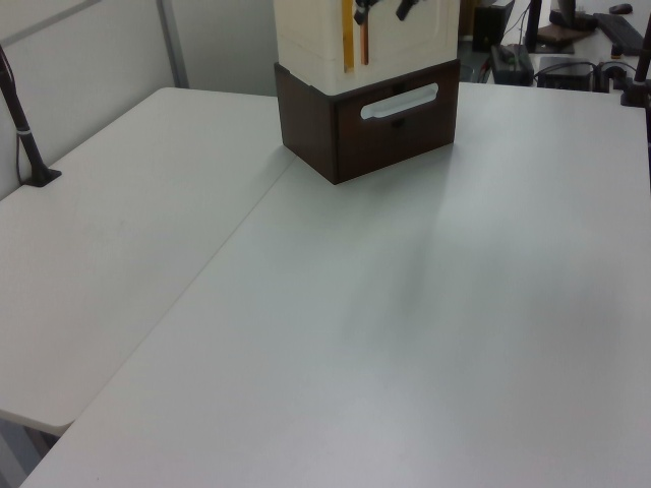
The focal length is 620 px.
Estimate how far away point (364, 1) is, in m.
1.003
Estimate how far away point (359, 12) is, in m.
1.035
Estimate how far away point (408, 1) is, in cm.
107.4
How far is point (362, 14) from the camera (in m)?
1.040
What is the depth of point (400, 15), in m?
1.099
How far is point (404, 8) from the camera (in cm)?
108.5
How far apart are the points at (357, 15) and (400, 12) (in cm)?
9.9
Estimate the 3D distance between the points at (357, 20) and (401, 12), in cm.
9.7
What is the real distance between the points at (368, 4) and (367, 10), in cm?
1.6
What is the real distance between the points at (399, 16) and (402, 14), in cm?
0.9
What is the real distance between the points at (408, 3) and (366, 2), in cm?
9.8
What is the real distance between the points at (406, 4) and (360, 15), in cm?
9.6
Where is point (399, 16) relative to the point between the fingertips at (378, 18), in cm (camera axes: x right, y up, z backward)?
3.8, 1.0, -1.9
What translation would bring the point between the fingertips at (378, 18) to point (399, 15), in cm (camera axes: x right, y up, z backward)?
3.8, 1.2, -1.8
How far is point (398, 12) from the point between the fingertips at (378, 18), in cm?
4.4
